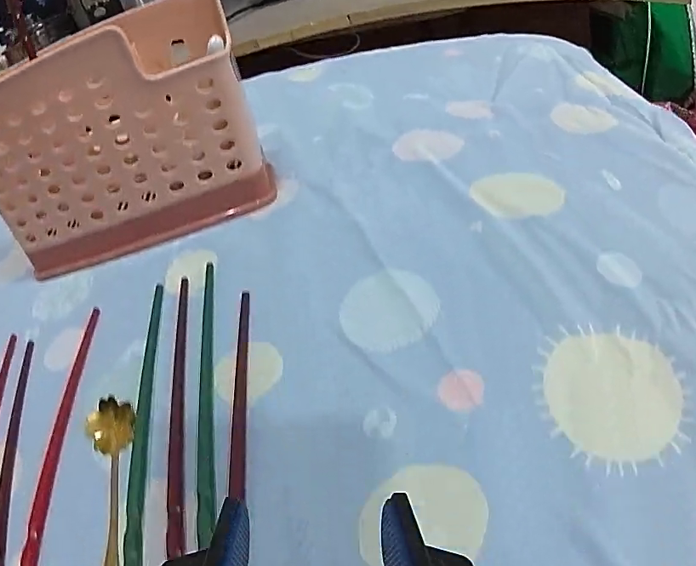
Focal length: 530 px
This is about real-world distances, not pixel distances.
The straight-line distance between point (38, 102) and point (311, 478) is ten inches.
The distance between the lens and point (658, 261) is nine inches.
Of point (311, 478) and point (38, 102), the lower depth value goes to point (311, 478).
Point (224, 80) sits eleven inches from the camera.
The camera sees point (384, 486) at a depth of seven inches.
